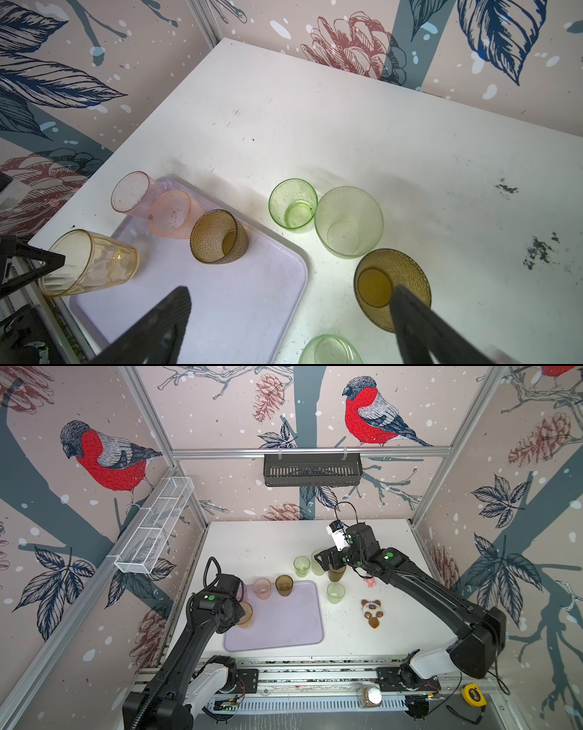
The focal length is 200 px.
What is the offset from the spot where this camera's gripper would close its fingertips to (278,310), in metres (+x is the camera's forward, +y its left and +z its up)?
(0.218, 0.018, -0.139)

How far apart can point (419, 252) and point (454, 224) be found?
7.0 centimetres

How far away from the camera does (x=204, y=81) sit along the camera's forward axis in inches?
22.82

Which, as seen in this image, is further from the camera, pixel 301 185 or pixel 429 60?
pixel 429 60

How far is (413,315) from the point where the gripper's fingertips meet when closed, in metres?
0.05

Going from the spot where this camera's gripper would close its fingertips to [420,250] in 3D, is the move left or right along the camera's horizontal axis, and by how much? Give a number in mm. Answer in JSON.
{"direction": "right", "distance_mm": 200}

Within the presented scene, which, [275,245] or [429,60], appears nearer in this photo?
[275,245]

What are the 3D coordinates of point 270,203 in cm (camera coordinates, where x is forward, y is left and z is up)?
(30.9, 3.1, -3.5)

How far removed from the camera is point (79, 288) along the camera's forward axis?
0.933ft

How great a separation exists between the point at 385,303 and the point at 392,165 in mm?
216

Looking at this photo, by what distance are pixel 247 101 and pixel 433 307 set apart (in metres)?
0.52

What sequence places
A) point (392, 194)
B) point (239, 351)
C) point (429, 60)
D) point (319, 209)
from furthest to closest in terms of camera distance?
point (429, 60) → point (392, 194) → point (239, 351) → point (319, 209)

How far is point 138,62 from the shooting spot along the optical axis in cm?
55.5

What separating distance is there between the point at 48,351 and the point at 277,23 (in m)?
0.77

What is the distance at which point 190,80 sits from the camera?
0.59 m

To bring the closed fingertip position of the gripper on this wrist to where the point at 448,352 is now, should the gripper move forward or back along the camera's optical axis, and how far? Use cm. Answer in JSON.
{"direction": "back", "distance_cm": 3.3}

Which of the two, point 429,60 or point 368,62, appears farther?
point 368,62

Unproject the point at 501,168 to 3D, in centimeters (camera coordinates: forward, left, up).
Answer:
(34.2, -35.2, 1.6)

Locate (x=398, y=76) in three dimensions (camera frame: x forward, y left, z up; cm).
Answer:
(45.5, -23.9, 21.1)

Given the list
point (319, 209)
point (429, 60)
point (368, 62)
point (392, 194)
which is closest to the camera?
point (319, 209)

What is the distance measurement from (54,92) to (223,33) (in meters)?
0.45

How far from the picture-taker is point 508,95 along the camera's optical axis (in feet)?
1.21

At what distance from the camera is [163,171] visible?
47.2cm

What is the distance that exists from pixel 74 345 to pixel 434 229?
64.0cm

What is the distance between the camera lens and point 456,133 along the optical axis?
0.38 metres

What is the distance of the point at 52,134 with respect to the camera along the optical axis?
18.66 inches

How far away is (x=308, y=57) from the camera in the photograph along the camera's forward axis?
550 millimetres
